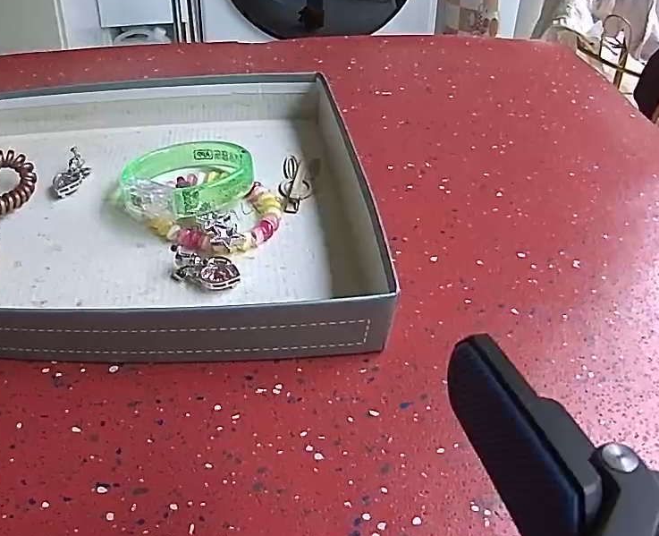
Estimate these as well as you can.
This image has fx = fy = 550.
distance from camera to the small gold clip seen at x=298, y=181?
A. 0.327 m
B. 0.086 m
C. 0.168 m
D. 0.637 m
A.
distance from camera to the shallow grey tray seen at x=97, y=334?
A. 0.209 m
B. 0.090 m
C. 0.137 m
A.
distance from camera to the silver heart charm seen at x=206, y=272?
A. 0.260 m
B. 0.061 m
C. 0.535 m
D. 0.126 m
A.
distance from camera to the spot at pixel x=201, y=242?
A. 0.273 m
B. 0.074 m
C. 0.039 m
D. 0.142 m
A.
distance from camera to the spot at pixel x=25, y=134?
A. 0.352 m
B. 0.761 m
A.
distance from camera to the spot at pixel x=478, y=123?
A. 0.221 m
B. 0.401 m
B.
